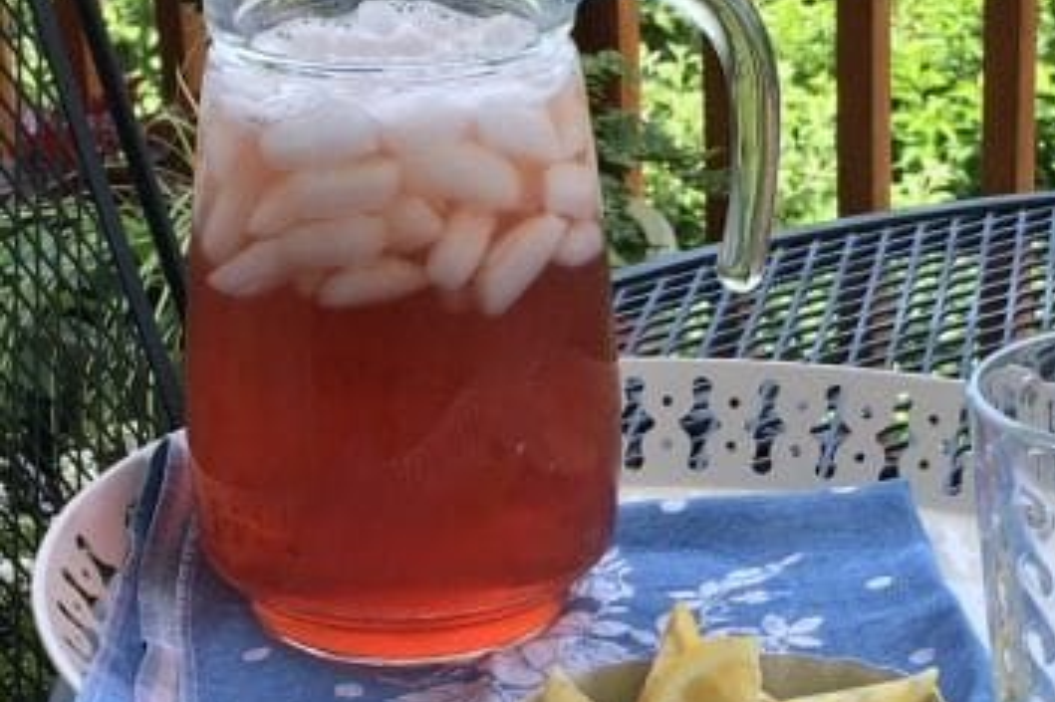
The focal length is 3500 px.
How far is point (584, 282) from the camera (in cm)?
98.3
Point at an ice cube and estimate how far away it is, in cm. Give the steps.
Position in the image: (327, 192)
Edge pixels: (249, 216), (395, 174)
Apparent span = √((395 - 249)² + (216 - 174)²) = 152 px
True span ≈ 4.1 cm
Depth = focal length × true span / apparent span = 3500 × 4.1 / 152 = 94.4 cm
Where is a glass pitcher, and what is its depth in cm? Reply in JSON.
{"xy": [413, 231], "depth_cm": 93.8}
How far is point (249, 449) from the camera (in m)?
0.952
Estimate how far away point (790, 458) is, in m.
1.142
